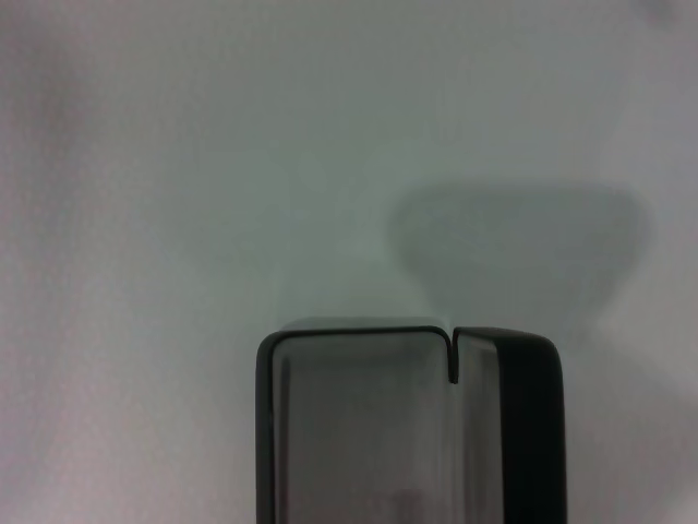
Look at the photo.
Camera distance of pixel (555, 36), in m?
Around 0.284 m.
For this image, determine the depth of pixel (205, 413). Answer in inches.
Around 9.4 in.
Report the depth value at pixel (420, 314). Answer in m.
I'd estimate 0.260 m.
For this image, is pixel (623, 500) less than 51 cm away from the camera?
yes
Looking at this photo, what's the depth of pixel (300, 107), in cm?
Approximately 25.6 cm.
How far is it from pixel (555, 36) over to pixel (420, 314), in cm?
Straight line: 13.3 cm.
